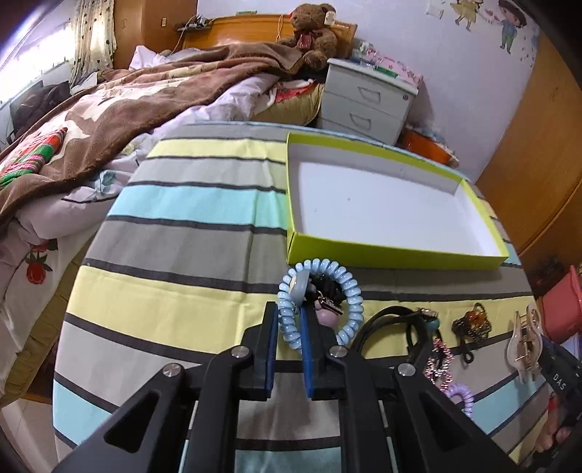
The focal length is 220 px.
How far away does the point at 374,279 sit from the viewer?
169mm

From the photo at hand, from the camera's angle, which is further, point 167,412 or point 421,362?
point 421,362

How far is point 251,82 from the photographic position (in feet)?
1.860

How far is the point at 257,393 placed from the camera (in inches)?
2.47

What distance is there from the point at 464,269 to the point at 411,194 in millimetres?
116

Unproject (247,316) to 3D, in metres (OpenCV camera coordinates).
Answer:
(-0.026, 0.042, 0.139)

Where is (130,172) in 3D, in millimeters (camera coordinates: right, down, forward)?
(-294, -146, 323)

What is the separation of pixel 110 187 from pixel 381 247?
1.400ft

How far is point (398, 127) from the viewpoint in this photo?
2.538 ft

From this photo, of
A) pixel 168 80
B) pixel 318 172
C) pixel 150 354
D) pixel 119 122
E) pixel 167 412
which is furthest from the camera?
pixel 168 80

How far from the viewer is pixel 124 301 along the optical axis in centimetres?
12.7

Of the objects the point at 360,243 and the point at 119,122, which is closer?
the point at 360,243

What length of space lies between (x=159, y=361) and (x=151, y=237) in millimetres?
100

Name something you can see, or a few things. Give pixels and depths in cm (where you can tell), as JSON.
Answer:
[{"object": "light-blue spiral hair tie", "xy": [349, 287]}, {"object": "brown blanket", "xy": [127, 109], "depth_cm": 39.3}, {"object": "empty lime-green box", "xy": [382, 250], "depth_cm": 15.0}]

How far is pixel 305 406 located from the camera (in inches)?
4.32

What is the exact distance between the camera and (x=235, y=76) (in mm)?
549

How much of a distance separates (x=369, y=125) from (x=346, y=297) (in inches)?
38.25

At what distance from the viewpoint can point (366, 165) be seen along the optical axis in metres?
0.254
